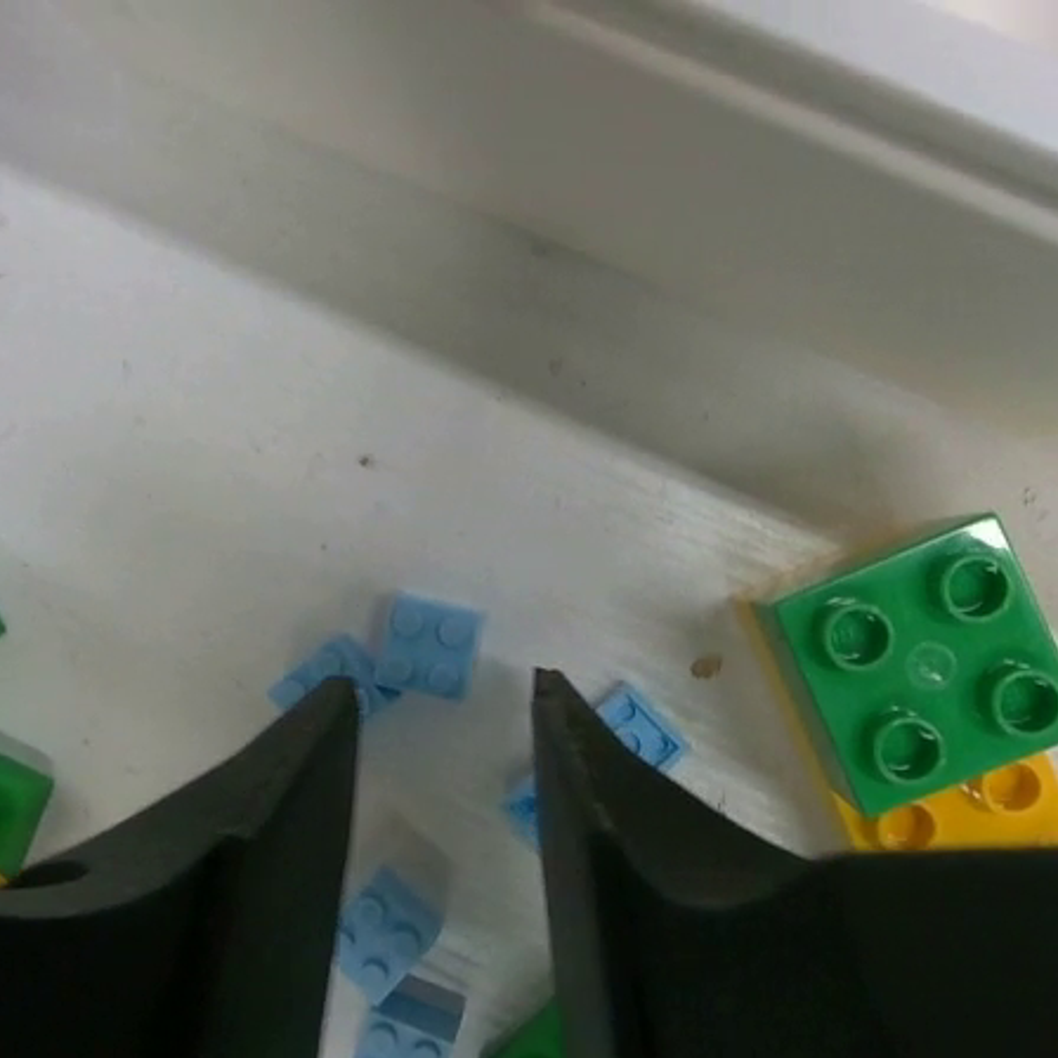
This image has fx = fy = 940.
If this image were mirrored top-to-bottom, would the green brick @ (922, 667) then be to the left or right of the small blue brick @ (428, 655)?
right
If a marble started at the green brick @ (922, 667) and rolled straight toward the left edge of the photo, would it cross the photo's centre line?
yes
